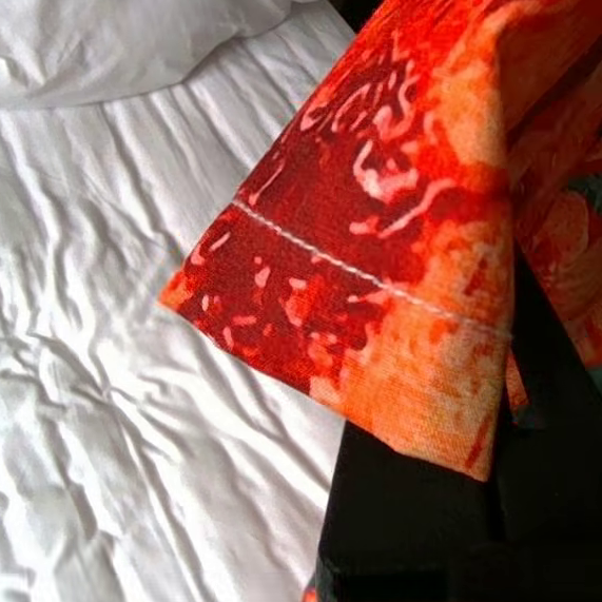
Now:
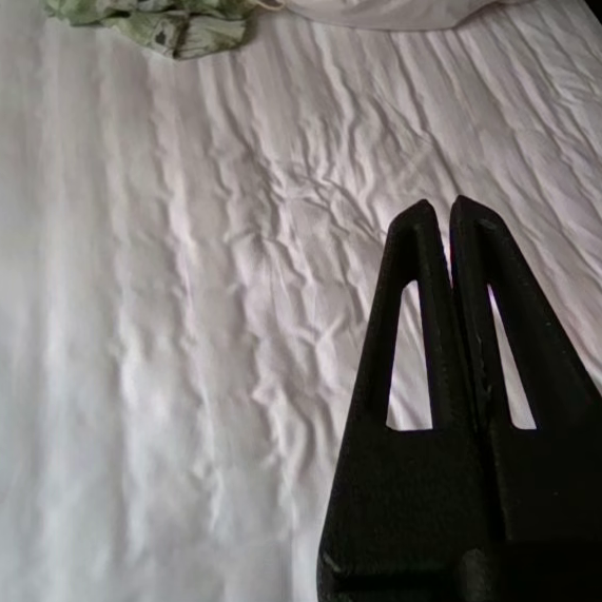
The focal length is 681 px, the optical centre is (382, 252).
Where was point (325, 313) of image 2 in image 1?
[40, 541]
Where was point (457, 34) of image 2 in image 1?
[187, 88]
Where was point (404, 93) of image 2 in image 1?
[126, 185]
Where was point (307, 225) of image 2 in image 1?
[5, 413]
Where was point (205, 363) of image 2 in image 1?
out of view
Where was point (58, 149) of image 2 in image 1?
out of view
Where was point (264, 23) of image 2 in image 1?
out of view
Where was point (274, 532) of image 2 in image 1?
out of view
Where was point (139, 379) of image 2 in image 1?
out of view
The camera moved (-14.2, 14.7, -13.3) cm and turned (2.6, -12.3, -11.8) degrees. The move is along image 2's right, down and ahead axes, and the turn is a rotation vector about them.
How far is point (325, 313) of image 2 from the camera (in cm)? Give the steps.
Match in image 1: (40, 541)
Lens distortion: small
Without the rotation = (40, 541) rotated by (-2.6, 12.3, 11.8) degrees = (153, 494)
Parallax in y = 494 − 313 = 181 px
Pixels from centre = 494 − 252 = 242 px
Depth = (focal length × move down − pixels from centre × move ahead) / parallax = (681 × 14.7 − 242 × (-13.3)) / 181 = (10010.7 − (-3218.6)) / 181 = 13229.3 / 181 = 73.1 cm
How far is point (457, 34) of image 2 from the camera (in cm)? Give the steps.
Match in image 1: (187, 88)
Lens distortion: small
Without the rotation = (187, 88) rotated by (-2.6, 12.3, 11.8) degrees = (371, 105)
Parallax in x = 371 − 457 = -86 px
Pixels from centre = 371 − 382 = -11 px
Depth = (focal length × move right − pixels from centre × move ahead) / parallax = (681 × (-14.2) − (-11) × (-13.3)) / (-86) = (-9670.2 − 146.3) / (-86) = -9816.5 / (-86) = 114.1 cm
